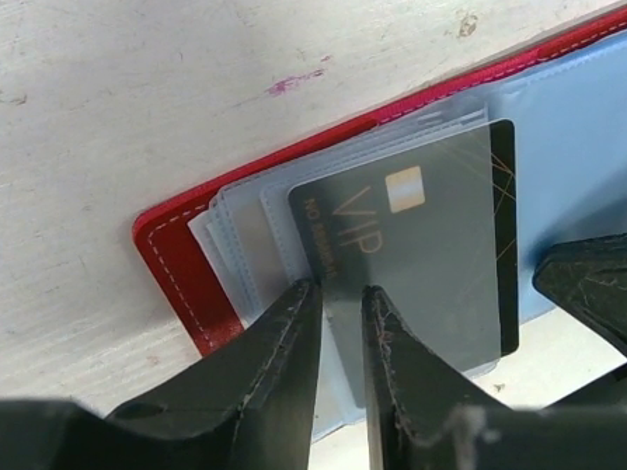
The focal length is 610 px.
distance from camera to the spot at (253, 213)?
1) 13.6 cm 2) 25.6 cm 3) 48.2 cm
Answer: 1)
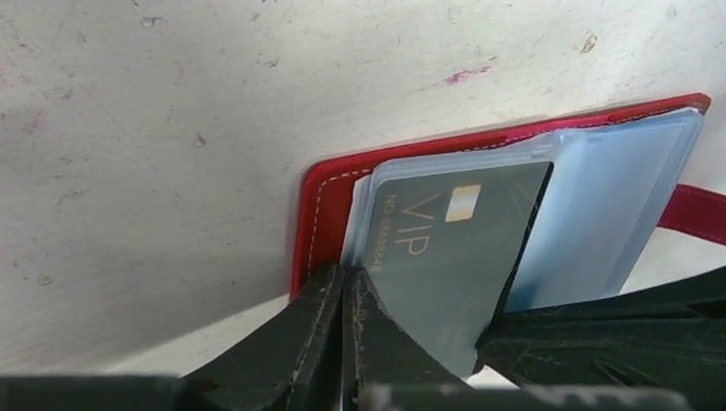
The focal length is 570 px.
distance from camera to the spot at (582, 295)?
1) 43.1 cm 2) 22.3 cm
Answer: 2)
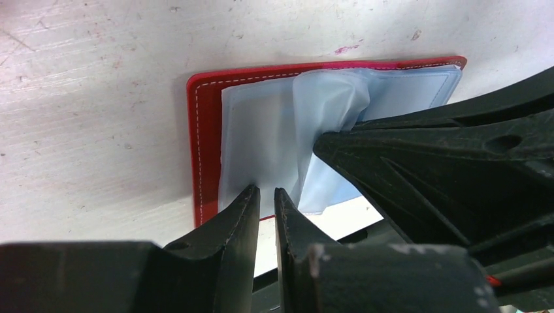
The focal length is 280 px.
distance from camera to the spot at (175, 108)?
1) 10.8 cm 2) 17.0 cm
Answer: 1)
